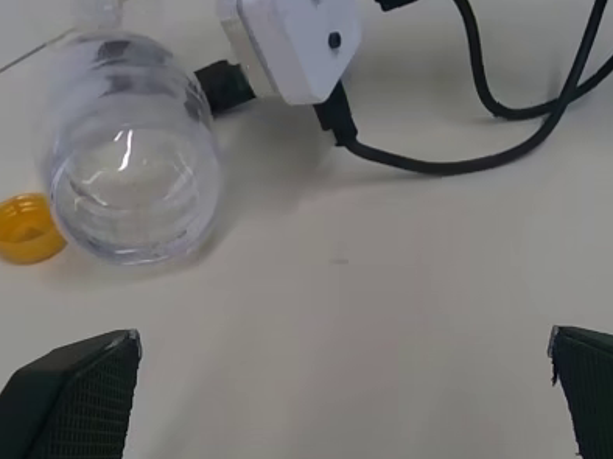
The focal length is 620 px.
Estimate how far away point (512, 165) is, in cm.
29.4
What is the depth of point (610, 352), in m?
0.086
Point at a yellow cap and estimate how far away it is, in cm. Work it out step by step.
Pixel: (21, 227)
Endpoints: (8, 201), (38, 260)
Span in pixels = √((38 − 8)² + (260 − 201)²) = 66 px
Actual span ≈ 2.9 cm
Distance from the camera = focal length × actual span ÷ span in pixels = 620 × 2.9 ÷ 66 = 27.2 cm
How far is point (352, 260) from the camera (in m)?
0.260
